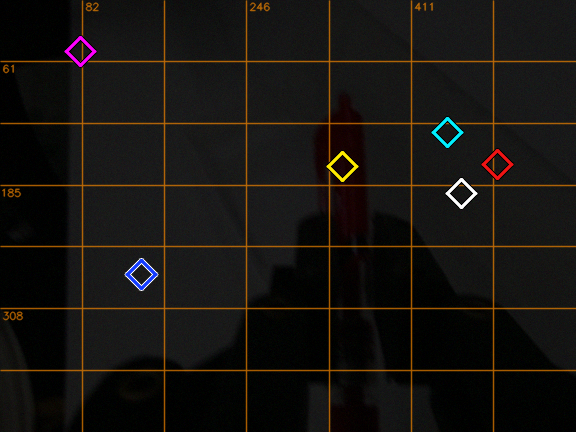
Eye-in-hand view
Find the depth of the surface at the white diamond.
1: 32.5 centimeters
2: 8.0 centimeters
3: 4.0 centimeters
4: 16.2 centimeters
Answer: 4
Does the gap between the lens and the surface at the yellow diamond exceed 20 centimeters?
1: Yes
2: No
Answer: 2
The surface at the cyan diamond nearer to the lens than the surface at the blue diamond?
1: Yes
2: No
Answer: 1
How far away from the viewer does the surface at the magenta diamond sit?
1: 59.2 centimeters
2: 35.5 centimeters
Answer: 2
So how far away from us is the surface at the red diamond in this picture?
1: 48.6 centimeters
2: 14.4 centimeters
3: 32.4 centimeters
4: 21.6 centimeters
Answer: 2
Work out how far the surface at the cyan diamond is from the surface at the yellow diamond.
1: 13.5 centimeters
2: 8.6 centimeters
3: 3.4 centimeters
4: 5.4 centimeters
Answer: 2
